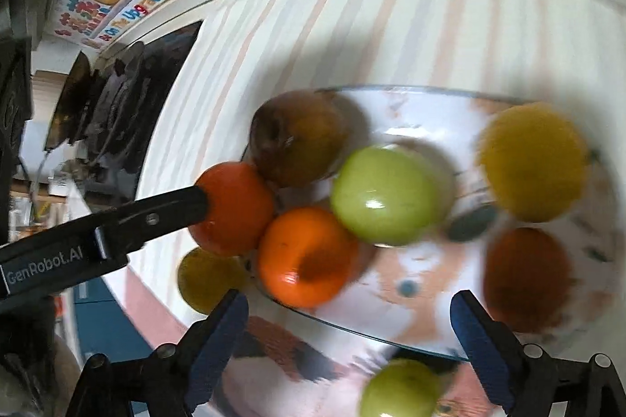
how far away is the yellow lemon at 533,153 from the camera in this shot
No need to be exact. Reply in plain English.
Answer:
The camera depth at the yellow lemon at 533,153 is 0.10m.
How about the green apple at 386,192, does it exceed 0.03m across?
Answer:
yes
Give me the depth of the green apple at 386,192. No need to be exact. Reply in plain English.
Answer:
The camera depth at the green apple at 386,192 is 0.13m.
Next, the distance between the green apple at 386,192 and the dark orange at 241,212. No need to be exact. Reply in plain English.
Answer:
The distance from the green apple at 386,192 to the dark orange at 241,212 is 0.09m.
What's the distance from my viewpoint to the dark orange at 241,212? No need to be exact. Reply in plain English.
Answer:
The camera is separated from the dark orange at 241,212 by 0.16m.
